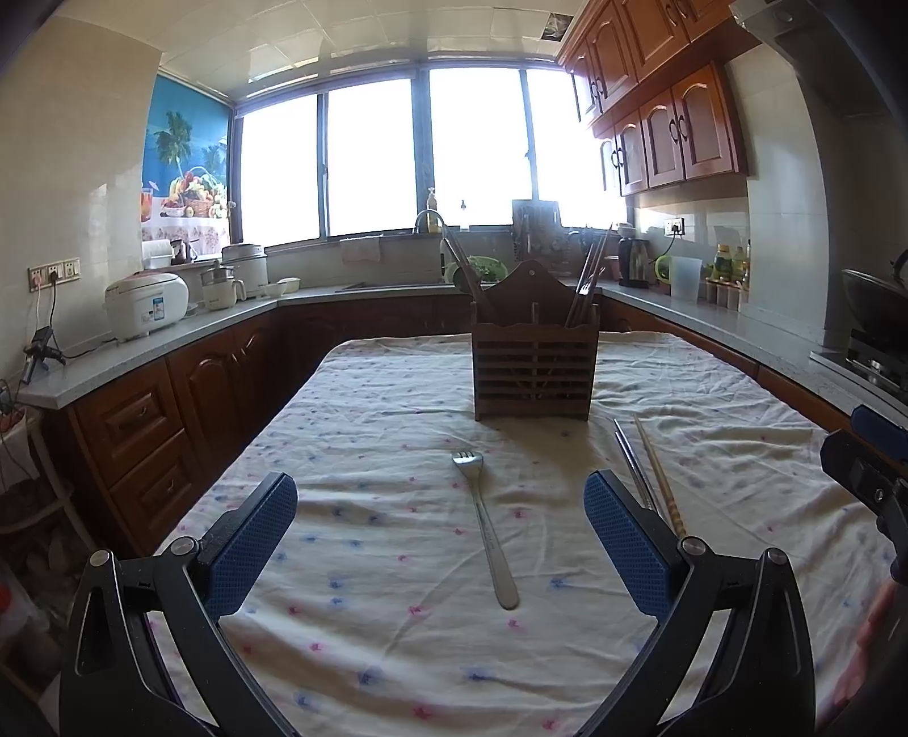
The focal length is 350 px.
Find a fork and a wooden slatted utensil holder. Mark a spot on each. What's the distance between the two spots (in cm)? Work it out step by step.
Fork: pixel (468, 461), depth ≈ 31.0 cm
Wooden slatted utensil holder: pixel (534, 367), depth ≈ 38.1 cm
Gap in the image plane ≈ 11.8 cm
Depth gap = 38.1 - 31.0 = 7.1 cm
Distance = sqrt(gap in the image plane^2 + depth gap^2) = sqrt(11.8^2 + 7.1^2) = 13.8 cm
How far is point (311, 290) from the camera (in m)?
1.692
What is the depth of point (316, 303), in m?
1.421
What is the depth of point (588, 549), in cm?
20.9
